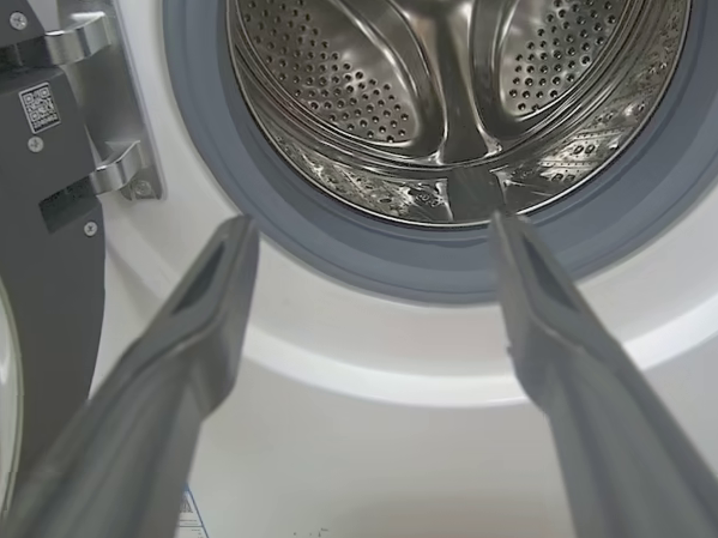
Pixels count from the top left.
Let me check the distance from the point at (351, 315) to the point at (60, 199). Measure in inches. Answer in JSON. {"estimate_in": 8.2}
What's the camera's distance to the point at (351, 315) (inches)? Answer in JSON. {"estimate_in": 17.2}
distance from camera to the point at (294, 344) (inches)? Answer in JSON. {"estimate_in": 17.8}
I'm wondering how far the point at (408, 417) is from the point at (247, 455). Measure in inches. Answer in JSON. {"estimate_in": 5.5}
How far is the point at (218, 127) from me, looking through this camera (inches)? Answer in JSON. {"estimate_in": 13.9}
